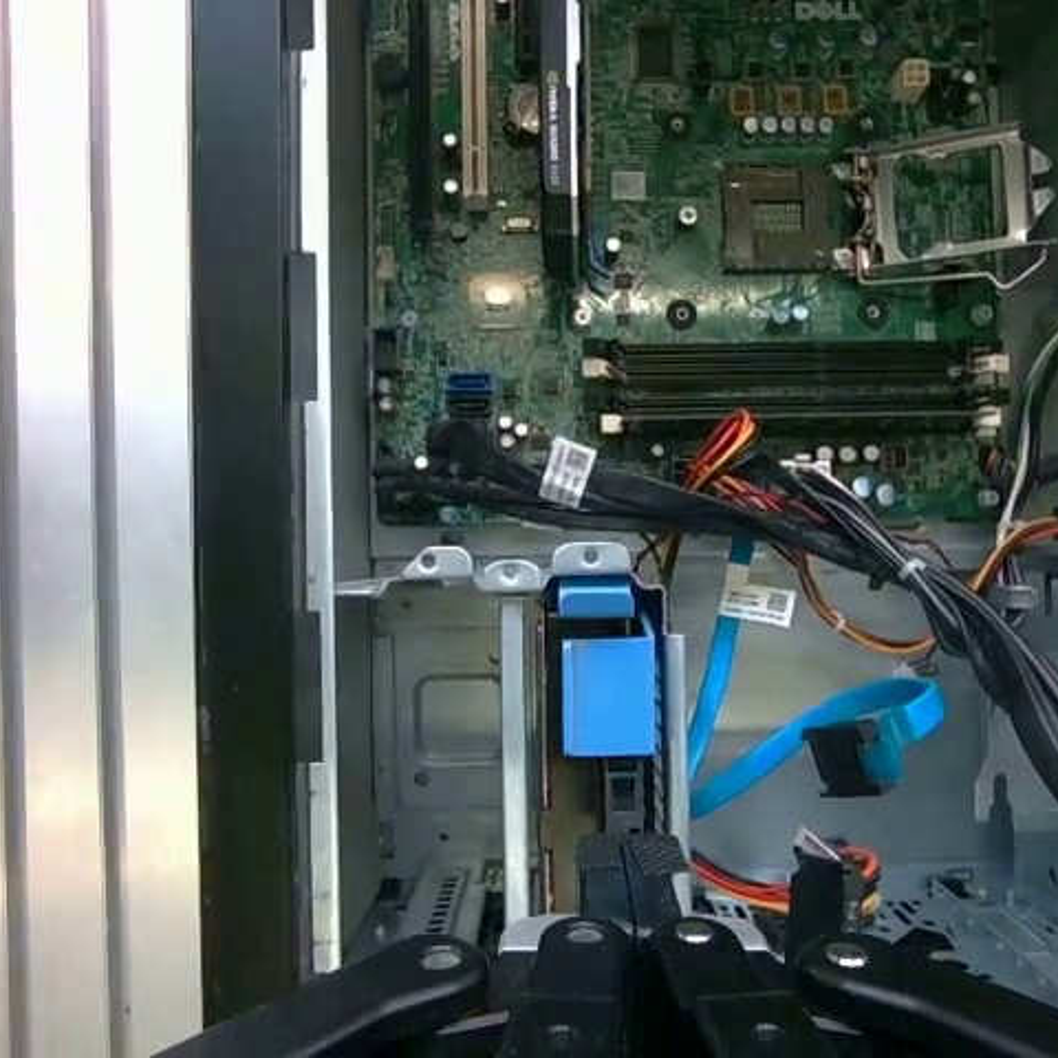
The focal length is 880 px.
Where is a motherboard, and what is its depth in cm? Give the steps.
Location: (633, 241)
Edges: (373, 261), (975, 261)
Size in pixels = 975 − 373 = 602 px
Real size ≈ 22.9 cm
Depth = focal length × real size ÷ size in pixels = 880 × 22.9 ÷ 602 = 33.5 cm
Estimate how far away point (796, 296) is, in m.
0.339
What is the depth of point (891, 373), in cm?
33.1
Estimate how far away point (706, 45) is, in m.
0.341
